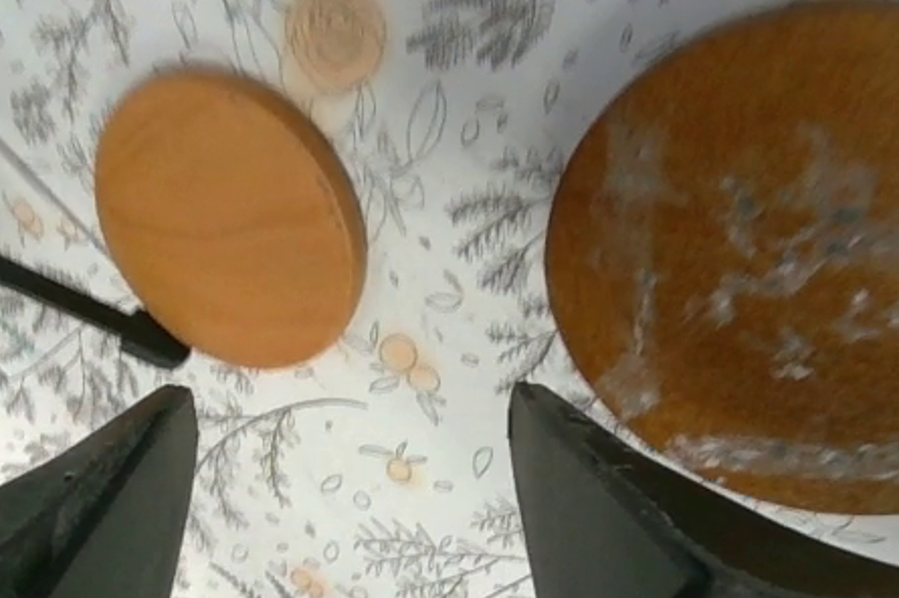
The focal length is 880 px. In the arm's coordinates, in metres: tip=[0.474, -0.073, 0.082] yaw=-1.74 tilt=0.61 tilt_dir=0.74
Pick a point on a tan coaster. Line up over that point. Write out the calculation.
Tan coaster: pixel (867, 253)
Going straight down, the gripper lands at: (510, 228)
Gap right in the picture ≈ 0.073 m
Gap up in the picture ≈ 0.016 m, ignoring height (the point only appears below the landing spot because of the viewpoint)
Picture right, in the arm's axes = (cos(yaw), sin(yaw)) = (cos(-1.74), sin(-1.74)) = (-0.168, -0.986)
Picture up, in the arm's axes = (-sin(yaw), cos(yaw)) = (0.986, -0.168)
Move = gap right × picture right + gap up × picture up = 0.073 × (-0.168, -0.986) + 0.016 × (0.986, -0.168) = (0.004, -0.075) m
New position = tip + move = (0.474, -0.073) + (0.004, -0.075) = (0.478, -0.148) m
Length of the move = √(0.004² + (-0.075)²) = 0.075 m
Lined up before the move (within 0.02 m)? 0.075 ≥ 0.02, so no
